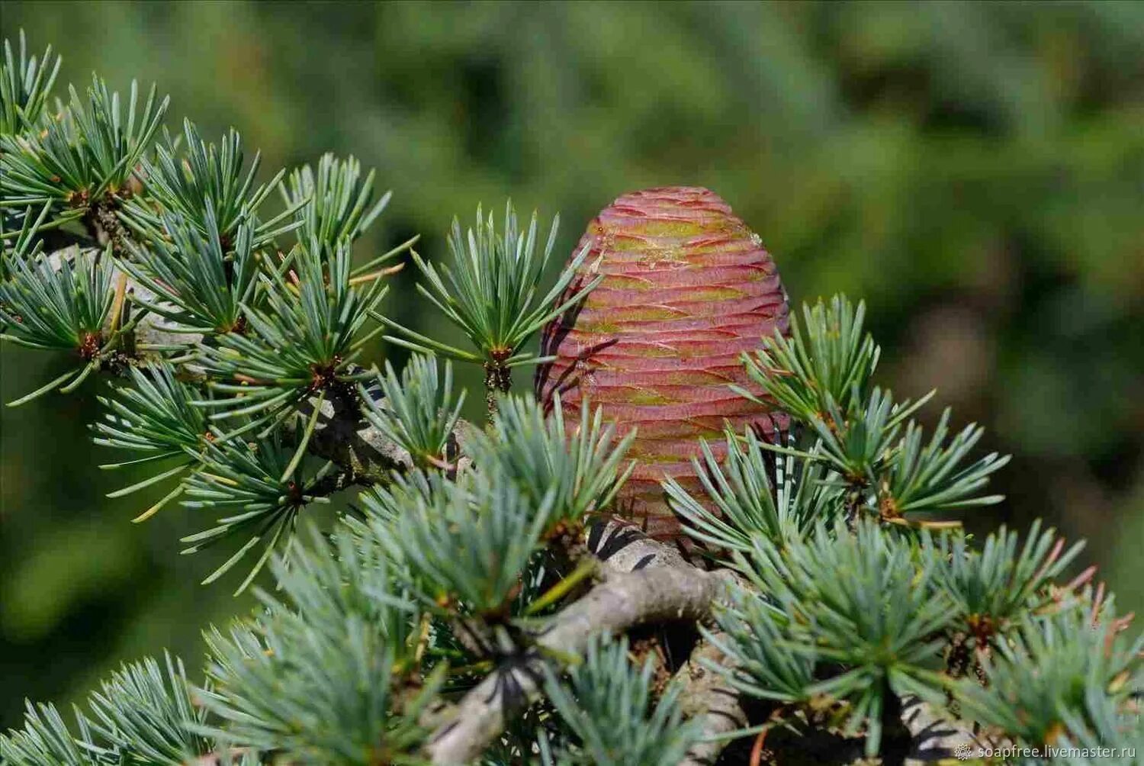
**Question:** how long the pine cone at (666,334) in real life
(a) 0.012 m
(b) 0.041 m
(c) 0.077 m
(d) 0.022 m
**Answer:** c

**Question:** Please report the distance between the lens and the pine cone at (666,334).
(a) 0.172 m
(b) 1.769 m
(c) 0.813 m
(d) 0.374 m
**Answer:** d

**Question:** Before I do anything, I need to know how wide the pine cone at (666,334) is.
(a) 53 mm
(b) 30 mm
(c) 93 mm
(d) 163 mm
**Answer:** a

